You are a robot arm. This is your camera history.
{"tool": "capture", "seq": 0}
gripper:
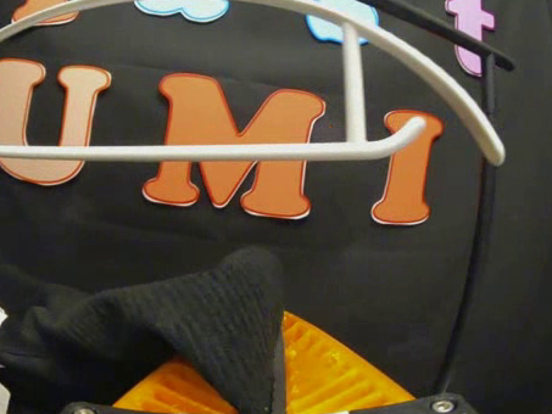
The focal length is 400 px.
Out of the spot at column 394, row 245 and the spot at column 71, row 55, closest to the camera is the spot at column 71, row 55.
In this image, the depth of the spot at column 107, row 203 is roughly 82.0 centimetres.
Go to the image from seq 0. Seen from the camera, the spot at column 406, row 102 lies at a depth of 92.8 centimetres.
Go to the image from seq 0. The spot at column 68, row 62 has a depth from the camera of 75.9 centimetres.
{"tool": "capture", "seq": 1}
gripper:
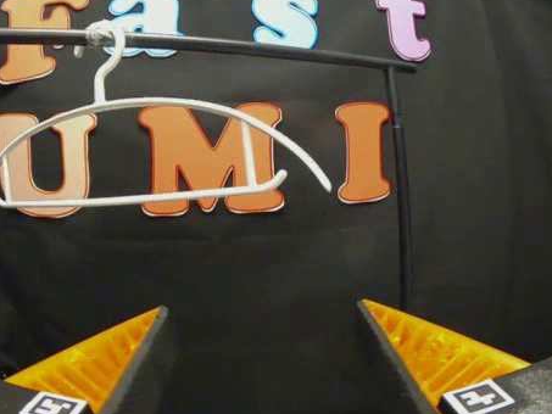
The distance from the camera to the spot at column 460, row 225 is 114.6 centimetres.
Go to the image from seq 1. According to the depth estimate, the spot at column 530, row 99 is 106.3 centimetres from the camera.
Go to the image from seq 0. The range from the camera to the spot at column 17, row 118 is 75.1 centimetres.
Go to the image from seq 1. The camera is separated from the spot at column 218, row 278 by 102.5 centimetres.
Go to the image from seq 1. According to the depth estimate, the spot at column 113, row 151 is 97.4 centimetres from the camera.
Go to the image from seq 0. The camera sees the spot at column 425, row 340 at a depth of 95.9 centimetres.
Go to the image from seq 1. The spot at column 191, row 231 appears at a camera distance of 100.5 centimetres.
